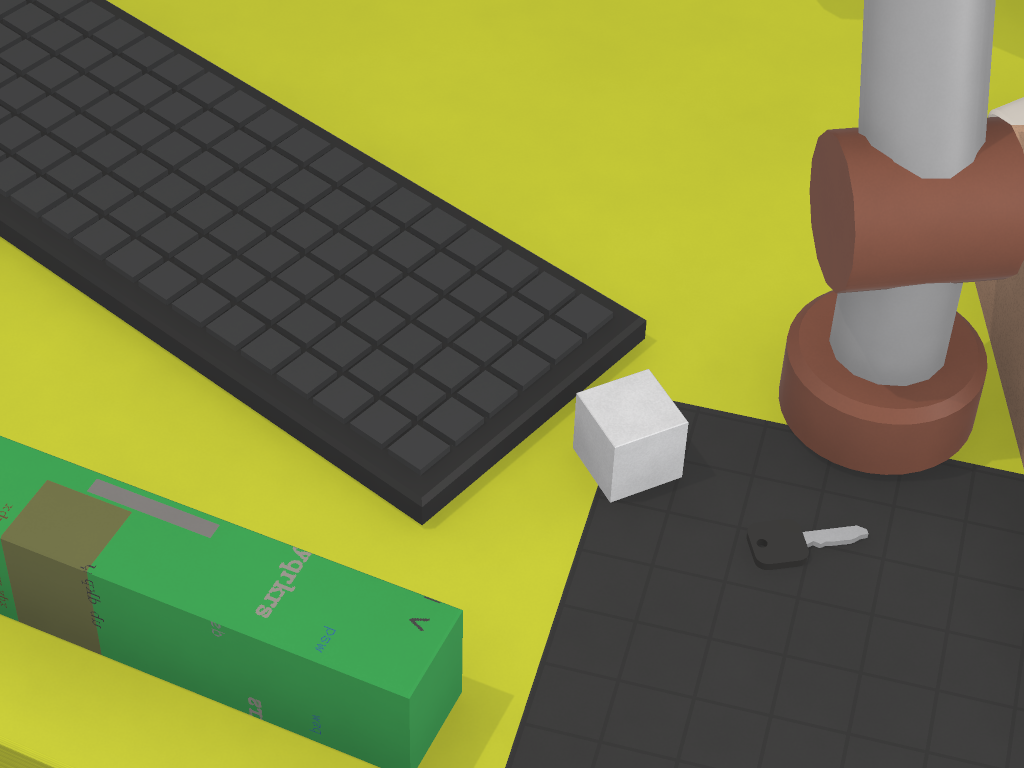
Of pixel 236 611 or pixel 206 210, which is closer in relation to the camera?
pixel 236 611

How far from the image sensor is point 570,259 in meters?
0.895

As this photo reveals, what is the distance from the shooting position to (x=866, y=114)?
0.743 meters

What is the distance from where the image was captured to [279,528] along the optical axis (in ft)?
2.591

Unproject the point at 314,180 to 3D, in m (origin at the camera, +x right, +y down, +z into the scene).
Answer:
(-0.081, -0.084, 0.899)

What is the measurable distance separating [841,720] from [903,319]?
0.144m

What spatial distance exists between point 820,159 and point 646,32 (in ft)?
0.831

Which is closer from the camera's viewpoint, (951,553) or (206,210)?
(951,553)

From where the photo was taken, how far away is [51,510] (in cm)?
73.3

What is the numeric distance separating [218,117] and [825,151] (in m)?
0.287

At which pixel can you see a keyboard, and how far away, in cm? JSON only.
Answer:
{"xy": [285, 257], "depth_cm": 86.6}

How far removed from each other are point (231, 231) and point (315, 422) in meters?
0.109

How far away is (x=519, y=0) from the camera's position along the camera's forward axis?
3.344ft

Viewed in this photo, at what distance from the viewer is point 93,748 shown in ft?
2.366

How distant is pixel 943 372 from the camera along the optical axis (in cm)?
80.4

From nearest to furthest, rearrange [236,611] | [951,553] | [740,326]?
[236,611] → [951,553] → [740,326]

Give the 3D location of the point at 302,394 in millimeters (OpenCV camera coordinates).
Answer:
(-78, 4, 816)

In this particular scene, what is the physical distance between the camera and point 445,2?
101.7cm
